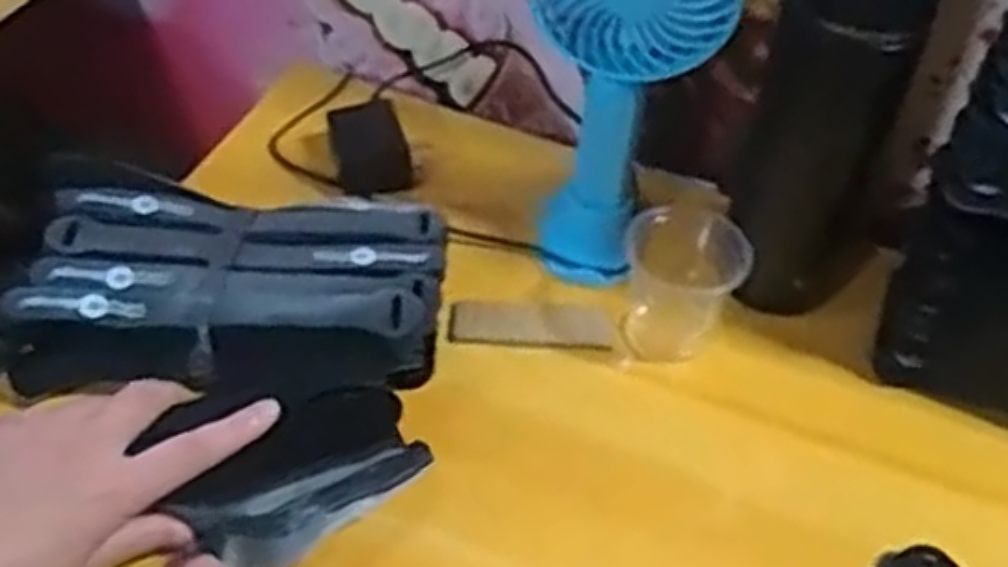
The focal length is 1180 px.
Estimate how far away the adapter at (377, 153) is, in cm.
69.3
